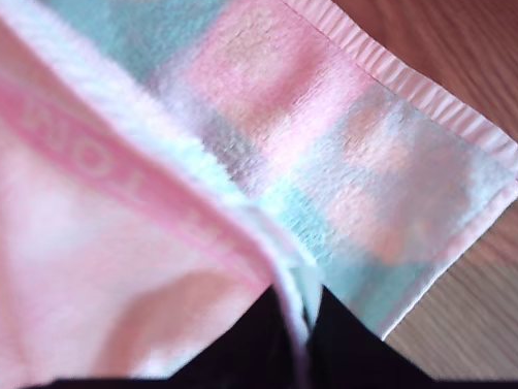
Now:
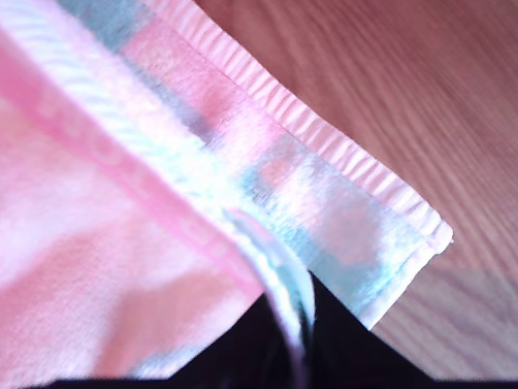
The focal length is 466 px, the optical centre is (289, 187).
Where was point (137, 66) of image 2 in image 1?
[240, 26]
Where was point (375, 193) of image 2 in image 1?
[463, 134]
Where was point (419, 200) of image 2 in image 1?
[508, 140]
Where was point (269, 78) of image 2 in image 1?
[360, 32]
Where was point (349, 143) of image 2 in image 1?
[437, 90]
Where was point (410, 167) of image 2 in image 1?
[497, 113]
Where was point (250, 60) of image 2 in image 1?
[342, 16]
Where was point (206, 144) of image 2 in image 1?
[303, 94]
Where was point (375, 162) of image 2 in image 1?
[463, 106]
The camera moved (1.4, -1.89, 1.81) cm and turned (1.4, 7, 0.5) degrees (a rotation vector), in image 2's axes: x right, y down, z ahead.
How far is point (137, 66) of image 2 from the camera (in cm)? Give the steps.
In image 1: (240, 26)
Lens distortion: small
Without the rotation = (240, 26) rotated by (-1.4, -7, -0.5) degrees = (181, 36)
Disparity in x = 181 - 137 = 44 px
Pixels from centre = 181 - 289 = -108 px
Depth = (focal length · move right - pixels from centre · move ahead) / disparity = (466 · 1.4 - (-108) · 1.81) / 44 = (652.4 - (-195.48)) / 44 = 847.88 / 44 = 19.3 cm
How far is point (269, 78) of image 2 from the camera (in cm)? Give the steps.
In image 1: (360, 32)
Lens distortion: small
Without the rotation = (360, 32) rotated by (-1.4, -7, -0.5) degrees = (301, 46)
Disparity in x = 301 - 269 = 32 px
Pixels from centre = 301 - 289 = 12 px
Depth = (focal length · move right - pixels from centre · move ahead) / disparity = (466 · 1.4 - 12 · 1.81) / 32 = (652.4 - 21.72) / 32 = 630.68 / 32 = 19.7 cm
